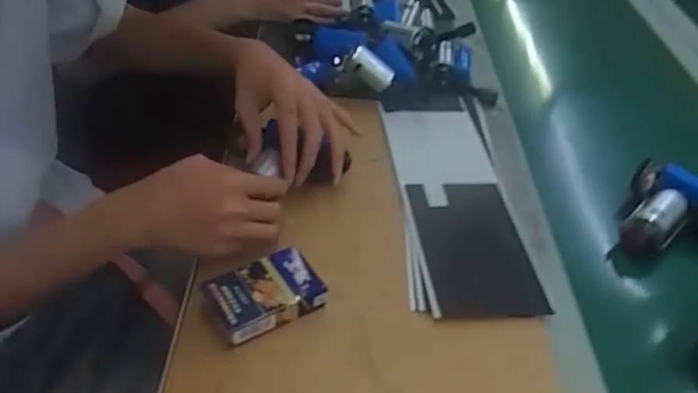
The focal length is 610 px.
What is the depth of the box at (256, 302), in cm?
50.6
